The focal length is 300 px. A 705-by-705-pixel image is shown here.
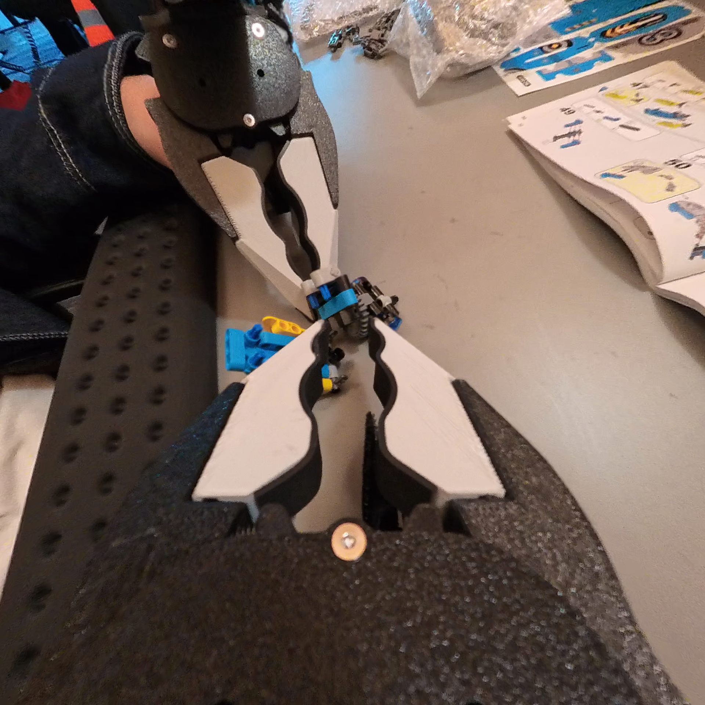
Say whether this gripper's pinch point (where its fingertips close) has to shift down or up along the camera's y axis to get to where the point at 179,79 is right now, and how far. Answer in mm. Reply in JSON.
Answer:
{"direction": "up", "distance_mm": 117}

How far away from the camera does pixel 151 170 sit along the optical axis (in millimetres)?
235

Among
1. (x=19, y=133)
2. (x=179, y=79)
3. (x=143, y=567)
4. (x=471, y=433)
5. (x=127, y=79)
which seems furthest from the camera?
(x=19, y=133)

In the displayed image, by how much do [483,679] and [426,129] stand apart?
1.101 ft

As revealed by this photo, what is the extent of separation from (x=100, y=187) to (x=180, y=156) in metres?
0.142

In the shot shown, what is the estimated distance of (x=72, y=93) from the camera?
0.201m

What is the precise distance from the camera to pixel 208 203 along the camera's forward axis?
15.7 cm

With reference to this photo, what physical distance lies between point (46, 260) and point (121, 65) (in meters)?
0.190

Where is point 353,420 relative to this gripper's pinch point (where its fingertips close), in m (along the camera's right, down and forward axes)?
(0.001, 0.054, 0.015)

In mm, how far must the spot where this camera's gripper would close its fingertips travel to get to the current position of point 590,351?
128

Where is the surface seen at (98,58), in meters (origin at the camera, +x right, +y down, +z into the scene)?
(-0.170, -0.197, 0.198)

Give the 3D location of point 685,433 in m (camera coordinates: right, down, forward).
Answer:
(0.150, 0.037, 0.134)

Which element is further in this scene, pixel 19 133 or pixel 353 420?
pixel 19 133

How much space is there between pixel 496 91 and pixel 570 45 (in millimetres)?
86

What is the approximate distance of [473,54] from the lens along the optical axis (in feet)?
0.828

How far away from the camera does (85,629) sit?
0.148 ft

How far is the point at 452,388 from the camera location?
9.1cm

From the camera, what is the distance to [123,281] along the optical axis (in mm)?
220

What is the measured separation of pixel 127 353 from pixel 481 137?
0.314m

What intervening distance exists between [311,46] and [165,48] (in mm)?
357

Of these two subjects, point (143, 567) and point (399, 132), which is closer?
point (143, 567)

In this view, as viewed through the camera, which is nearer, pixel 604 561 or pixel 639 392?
pixel 604 561

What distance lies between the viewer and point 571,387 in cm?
15.2

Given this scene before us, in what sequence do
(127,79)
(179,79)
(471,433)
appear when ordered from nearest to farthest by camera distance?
(471,433)
(179,79)
(127,79)

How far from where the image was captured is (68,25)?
7.253 feet

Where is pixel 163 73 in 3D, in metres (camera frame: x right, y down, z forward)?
(-0.090, -0.133, 0.141)

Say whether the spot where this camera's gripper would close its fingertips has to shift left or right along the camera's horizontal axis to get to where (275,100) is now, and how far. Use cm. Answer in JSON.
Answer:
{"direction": "left", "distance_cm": 4.0}
